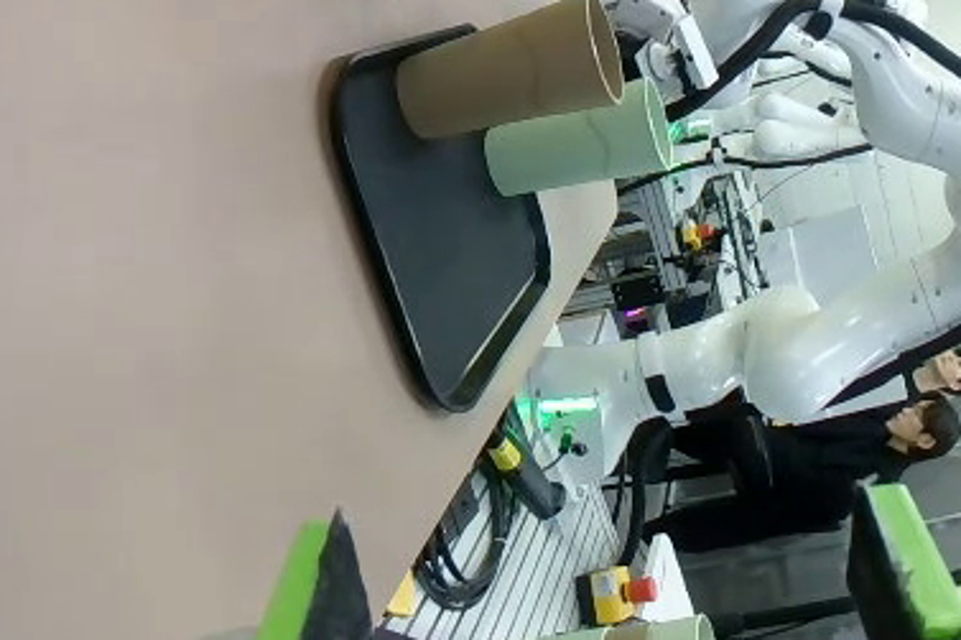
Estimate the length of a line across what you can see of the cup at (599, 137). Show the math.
Actual size ≈ 16.4 cm
Opposite edges: (488, 165), (666, 121)
Size in the image = √((666 - 488)² + (165 - 121)²) = 183 px
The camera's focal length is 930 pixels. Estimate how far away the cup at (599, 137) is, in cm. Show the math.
Depth = focal length × actual size / size in the image = 930 × 16.4 / 183 = 83.3 cm
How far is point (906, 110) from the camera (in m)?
1.02
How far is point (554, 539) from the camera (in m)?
1.15
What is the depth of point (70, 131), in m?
0.35
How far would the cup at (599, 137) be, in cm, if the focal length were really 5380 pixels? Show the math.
Depth = focal length × actual size / size in the image = 5380 × 16.4 / 183 = 482.1 cm
